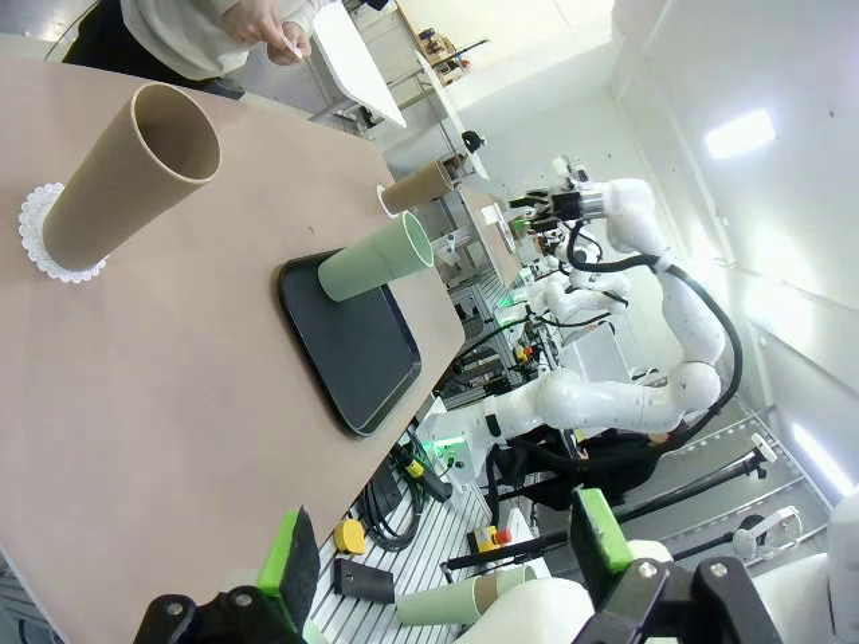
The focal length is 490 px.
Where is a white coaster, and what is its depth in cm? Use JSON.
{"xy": [40, 200], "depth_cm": 30.8}
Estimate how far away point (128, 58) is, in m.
0.63
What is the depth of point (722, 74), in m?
2.56
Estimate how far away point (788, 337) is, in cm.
312.4
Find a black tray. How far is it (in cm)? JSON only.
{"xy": [356, 341], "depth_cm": 73.9}
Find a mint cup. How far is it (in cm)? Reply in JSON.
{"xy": [392, 254], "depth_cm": 64.8}
